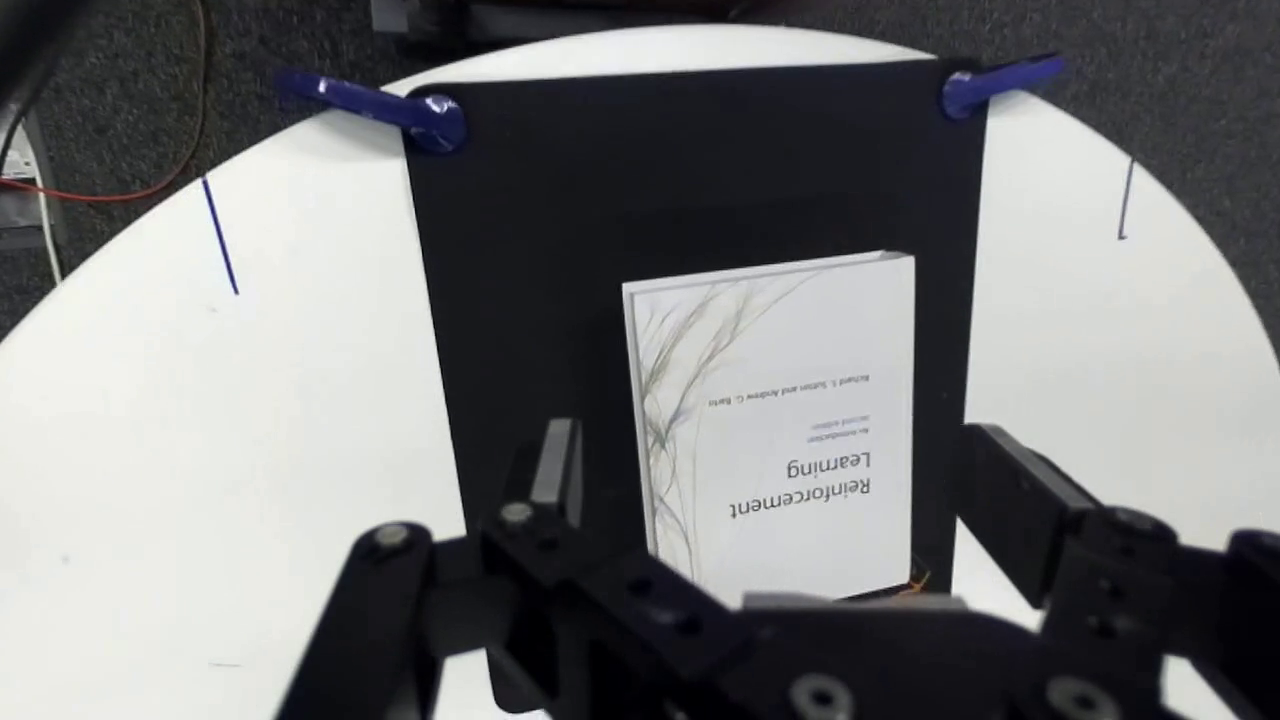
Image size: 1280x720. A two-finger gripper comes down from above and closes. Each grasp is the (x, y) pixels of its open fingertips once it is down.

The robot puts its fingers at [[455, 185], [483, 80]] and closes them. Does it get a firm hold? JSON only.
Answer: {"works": false, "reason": "slips"}

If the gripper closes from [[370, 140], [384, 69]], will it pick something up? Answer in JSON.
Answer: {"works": true}

